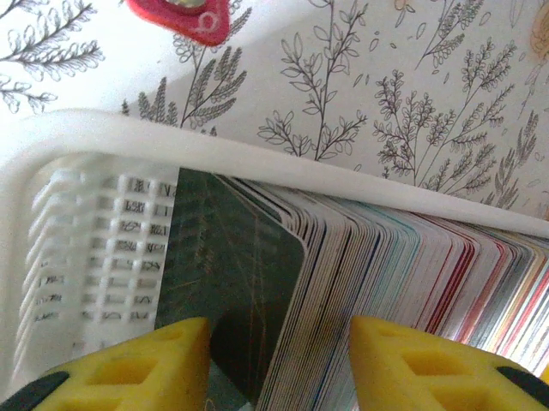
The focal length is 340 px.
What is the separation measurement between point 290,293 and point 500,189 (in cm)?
18.4

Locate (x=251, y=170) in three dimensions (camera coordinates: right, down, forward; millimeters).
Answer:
(-6, -8, 81)

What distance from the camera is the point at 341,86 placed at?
0.129 metres

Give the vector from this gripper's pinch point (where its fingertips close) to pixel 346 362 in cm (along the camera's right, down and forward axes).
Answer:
(2.0, 1.2, 0.7)

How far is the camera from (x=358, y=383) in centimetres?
7.9

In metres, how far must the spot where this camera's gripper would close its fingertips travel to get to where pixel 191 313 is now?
0.029

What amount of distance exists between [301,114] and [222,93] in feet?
0.103

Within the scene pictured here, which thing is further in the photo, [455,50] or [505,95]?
[505,95]

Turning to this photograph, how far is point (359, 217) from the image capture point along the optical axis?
88mm

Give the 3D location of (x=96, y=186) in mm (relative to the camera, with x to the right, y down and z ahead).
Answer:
(-56, -6, 104)

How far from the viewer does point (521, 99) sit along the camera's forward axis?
17.7 centimetres

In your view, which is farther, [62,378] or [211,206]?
[211,206]

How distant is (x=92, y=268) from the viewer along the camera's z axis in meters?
0.113

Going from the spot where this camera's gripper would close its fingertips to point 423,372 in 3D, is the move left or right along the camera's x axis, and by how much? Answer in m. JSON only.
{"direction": "right", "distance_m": 0.031}

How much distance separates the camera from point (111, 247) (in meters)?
0.112

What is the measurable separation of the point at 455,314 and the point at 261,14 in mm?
123

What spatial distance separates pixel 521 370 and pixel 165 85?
11.3cm

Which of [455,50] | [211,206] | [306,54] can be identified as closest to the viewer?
[211,206]

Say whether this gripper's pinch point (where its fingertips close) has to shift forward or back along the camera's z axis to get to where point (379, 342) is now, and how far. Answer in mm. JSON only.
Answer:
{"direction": "back", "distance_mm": 20}

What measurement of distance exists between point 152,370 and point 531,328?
0.173 metres

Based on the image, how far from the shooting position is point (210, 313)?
0.307 feet

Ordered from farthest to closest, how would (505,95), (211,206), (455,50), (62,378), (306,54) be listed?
(505,95) → (455,50) → (306,54) → (211,206) → (62,378)

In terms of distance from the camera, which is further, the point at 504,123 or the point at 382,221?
the point at 504,123

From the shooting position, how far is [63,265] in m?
0.109

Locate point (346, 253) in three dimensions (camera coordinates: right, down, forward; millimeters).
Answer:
(17, 12, 82)

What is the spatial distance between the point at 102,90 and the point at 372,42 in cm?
9.7

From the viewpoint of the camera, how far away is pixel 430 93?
0.489 ft
